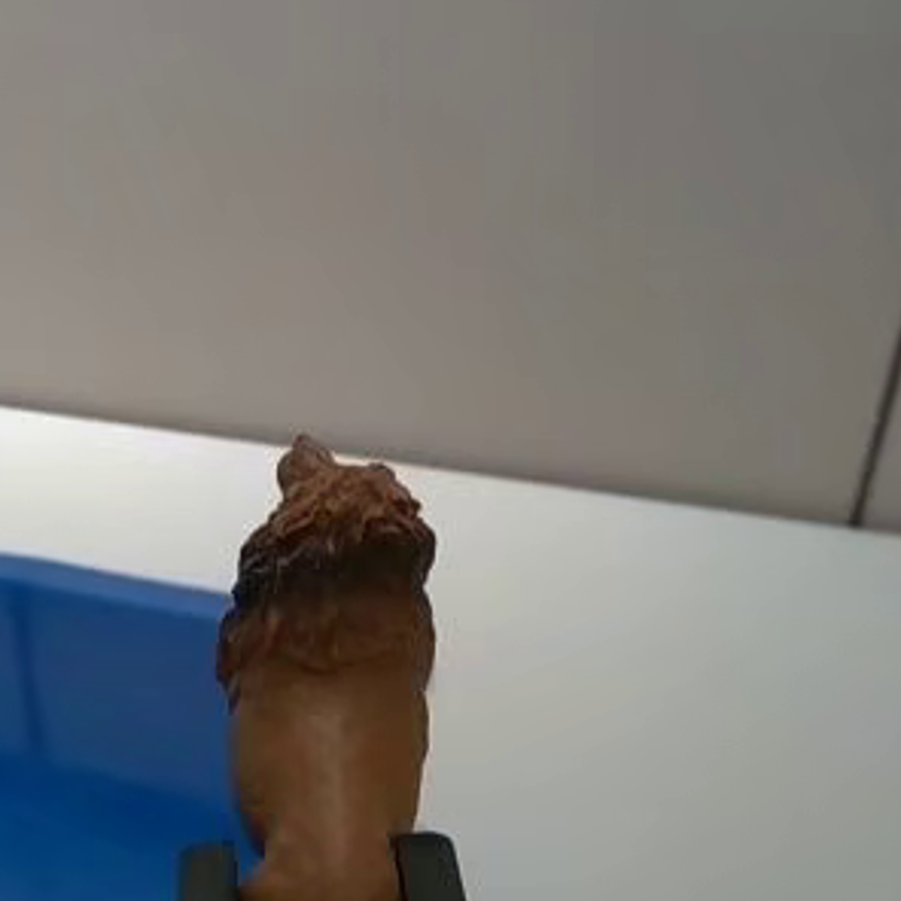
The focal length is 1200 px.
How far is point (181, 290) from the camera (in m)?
0.592
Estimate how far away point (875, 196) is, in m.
0.479
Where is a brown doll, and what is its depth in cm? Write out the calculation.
Position in the image: (336, 707)
Edge pixels: (235, 780), (421, 780)
Size in pixels = 421 − 235 = 186 px
Physical size ≈ 2.6 cm
Distance = focal length × physical size ÷ size in pixels = 1200 × 2.6 ÷ 186 = 16.8 cm
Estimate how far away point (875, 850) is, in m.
0.365
